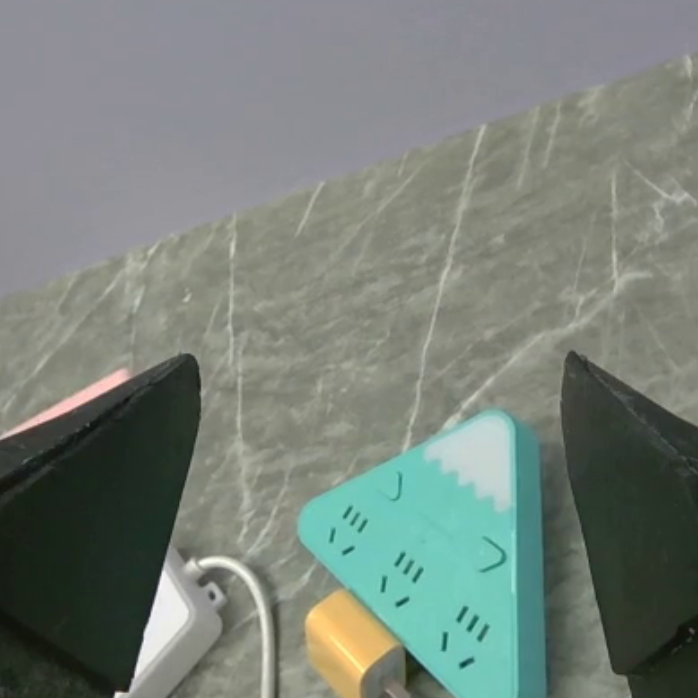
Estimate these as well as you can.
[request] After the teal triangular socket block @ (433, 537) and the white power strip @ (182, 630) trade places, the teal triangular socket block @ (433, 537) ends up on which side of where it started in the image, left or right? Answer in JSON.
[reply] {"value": "left"}
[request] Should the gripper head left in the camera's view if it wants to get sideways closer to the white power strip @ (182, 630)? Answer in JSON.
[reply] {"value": "yes"}
